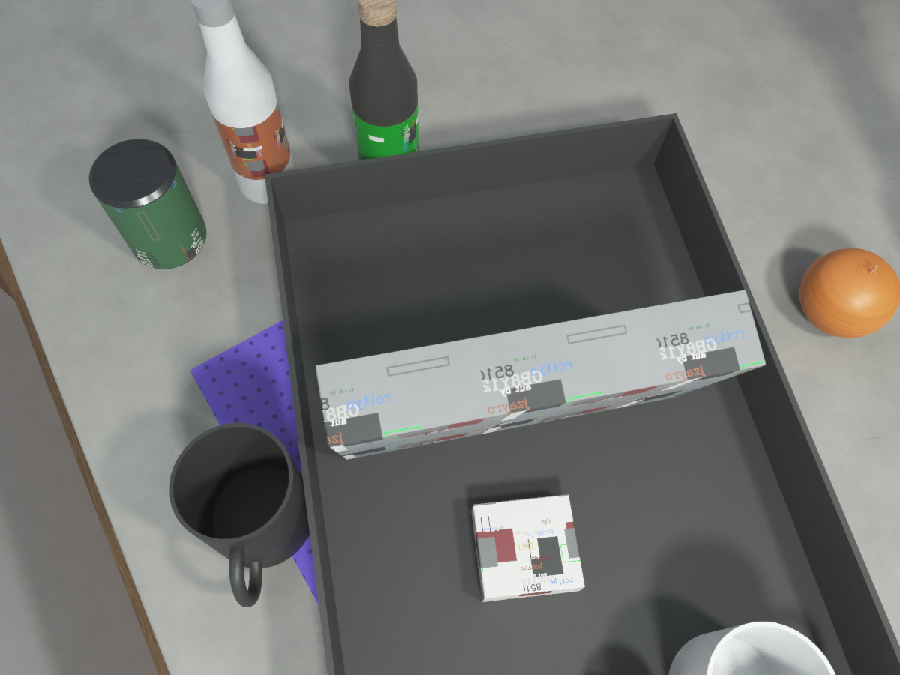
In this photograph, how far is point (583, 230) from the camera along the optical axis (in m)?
0.78

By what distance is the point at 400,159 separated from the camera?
721 mm

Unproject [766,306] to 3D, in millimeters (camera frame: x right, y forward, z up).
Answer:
(308, 747, 30)

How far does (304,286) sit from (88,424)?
8.95 inches

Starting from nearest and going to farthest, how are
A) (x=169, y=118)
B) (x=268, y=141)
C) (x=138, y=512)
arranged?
(x=138, y=512) → (x=268, y=141) → (x=169, y=118)

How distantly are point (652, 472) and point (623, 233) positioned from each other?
24.6cm

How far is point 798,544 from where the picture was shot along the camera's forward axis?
0.65 m

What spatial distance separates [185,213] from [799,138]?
2.112 ft

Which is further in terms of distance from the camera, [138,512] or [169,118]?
[169,118]

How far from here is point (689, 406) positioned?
2.290 feet

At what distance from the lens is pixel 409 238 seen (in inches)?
30.23

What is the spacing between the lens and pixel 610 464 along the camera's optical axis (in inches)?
26.51

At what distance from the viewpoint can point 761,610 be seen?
624mm

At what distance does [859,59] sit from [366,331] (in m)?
0.66

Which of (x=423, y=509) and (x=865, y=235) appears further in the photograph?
(x=865, y=235)

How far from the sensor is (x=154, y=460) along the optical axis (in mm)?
669

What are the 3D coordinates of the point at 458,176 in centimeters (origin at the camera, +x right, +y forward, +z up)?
(0.9, 76.4, 16.0)
